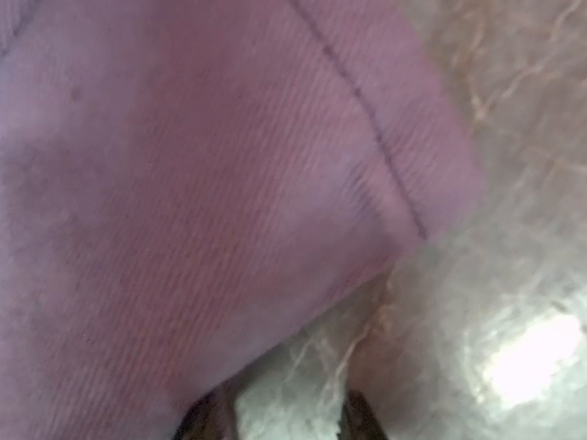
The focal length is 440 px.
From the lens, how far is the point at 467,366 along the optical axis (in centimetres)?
9.6

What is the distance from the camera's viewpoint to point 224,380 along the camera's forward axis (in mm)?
102

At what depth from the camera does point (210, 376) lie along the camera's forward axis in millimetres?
100

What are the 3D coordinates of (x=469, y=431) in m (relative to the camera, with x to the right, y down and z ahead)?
(0.036, 0.040, 0.099)

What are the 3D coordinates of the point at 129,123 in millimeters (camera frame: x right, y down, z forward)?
(-35, -19, 90)

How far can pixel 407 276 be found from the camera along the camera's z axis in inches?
3.69

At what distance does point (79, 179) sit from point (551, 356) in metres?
0.102

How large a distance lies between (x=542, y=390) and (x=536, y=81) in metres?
0.057

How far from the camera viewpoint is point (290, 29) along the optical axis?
8.6 centimetres

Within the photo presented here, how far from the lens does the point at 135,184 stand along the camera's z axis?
9.2 centimetres

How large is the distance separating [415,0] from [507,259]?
5.1 centimetres

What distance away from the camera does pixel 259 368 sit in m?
0.102

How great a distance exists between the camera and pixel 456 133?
0.087 m

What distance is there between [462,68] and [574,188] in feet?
0.099

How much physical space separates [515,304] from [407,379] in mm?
26

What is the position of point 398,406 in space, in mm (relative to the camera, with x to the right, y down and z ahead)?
(22, 36, 99)

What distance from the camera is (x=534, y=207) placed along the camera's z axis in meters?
0.089

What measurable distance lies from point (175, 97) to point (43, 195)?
3.5 cm
